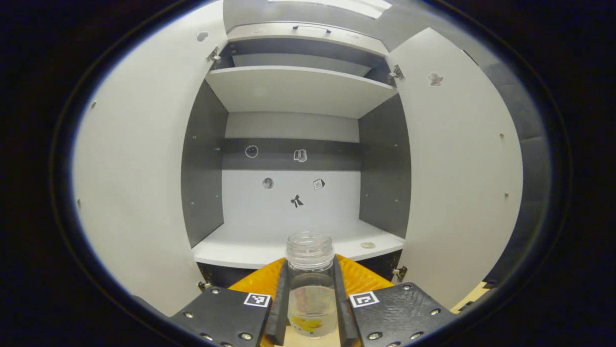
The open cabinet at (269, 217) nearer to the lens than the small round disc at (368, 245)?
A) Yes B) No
B) No
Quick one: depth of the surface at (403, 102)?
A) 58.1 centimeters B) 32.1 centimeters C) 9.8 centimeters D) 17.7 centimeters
B) 32.1 centimeters
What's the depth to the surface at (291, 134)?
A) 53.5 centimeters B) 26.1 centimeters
A) 53.5 centimeters
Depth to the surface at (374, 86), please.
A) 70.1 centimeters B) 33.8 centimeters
B) 33.8 centimeters
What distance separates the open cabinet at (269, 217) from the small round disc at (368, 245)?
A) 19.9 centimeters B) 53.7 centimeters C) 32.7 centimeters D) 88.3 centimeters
C) 32.7 centimeters
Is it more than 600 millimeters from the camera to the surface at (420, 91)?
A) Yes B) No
B) No
